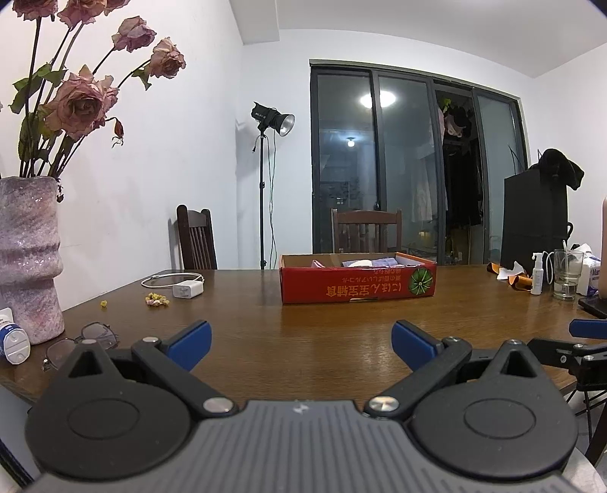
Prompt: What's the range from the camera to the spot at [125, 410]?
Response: 4.9 centimeters

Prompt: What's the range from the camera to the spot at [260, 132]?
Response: 191.5 centimeters

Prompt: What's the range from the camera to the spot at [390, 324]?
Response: 40.9 centimeters

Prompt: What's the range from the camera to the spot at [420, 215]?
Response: 233.3 centimeters

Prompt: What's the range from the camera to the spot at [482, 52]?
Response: 195.6 centimeters

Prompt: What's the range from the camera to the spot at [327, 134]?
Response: 224.4 centimeters

